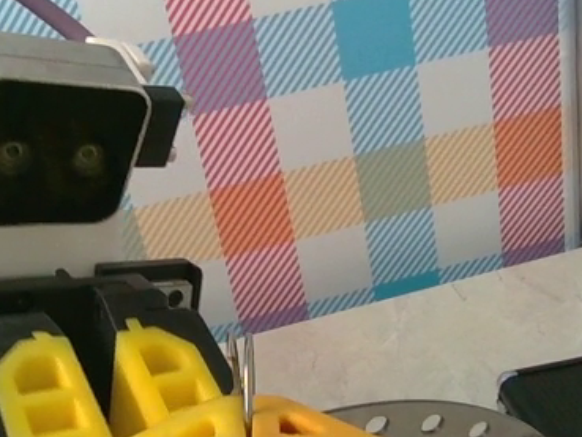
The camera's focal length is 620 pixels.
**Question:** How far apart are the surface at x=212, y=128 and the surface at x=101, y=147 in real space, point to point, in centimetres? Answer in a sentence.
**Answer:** The surface at x=212, y=128 and the surface at x=101, y=147 are 54.3cm apart.

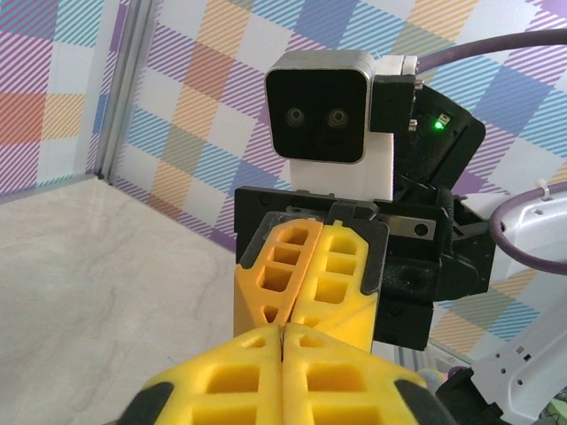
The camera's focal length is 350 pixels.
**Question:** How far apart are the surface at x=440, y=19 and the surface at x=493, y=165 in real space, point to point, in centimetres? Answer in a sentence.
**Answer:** The surface at x=440, y=19 and the surface at x=493, y=165 are 26.8cm apart.

